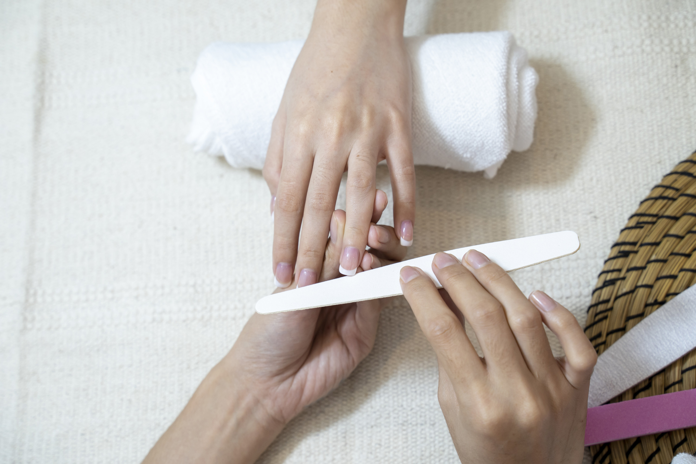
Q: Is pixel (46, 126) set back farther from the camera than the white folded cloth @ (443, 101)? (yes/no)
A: Yes
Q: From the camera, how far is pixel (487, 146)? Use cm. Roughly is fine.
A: 31
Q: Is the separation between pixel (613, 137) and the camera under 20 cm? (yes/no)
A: No
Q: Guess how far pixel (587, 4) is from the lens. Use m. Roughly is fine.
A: 0.37
